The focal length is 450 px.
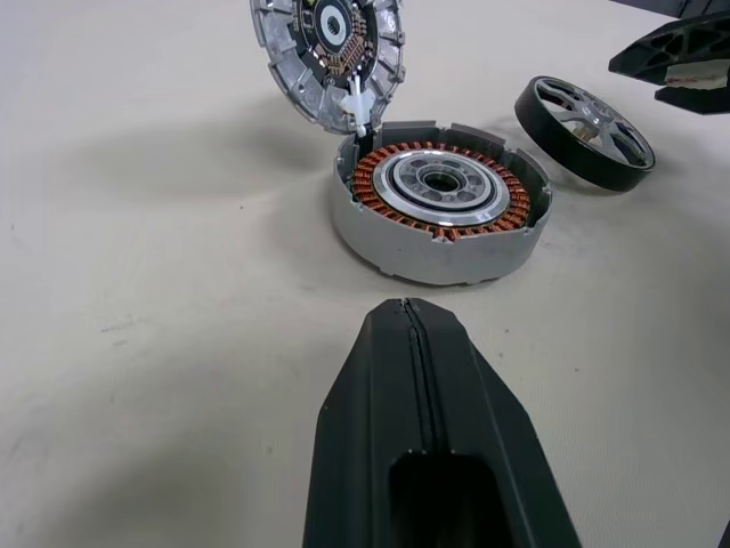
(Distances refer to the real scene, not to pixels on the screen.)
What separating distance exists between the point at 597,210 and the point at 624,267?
0.044 m

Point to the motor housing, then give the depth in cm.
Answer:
(440, 211), 17.4 cm

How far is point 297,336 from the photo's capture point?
5.95 inches

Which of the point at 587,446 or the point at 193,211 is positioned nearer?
the point at 587,446

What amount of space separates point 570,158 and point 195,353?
19.5 cm

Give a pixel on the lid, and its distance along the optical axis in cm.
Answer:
(327, 47), 19.2 cm

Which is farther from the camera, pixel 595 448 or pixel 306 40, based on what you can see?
pixel 306 40

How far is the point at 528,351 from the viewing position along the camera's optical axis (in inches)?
6.13

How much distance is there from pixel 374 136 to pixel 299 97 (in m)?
0.046

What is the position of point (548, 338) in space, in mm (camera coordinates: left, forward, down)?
(-65, 160, 22)

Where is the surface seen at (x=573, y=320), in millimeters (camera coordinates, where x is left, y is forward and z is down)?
(-78, 168, 16)

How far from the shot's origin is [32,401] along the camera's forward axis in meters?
0.126

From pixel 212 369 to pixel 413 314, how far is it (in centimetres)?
8.1

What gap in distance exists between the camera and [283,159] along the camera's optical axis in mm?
232

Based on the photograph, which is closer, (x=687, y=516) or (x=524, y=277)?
(x=687, y=516)

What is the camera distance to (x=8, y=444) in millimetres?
117

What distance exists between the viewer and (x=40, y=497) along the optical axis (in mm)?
109

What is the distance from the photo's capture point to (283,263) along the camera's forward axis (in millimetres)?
177

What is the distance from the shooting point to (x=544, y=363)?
0.498ft
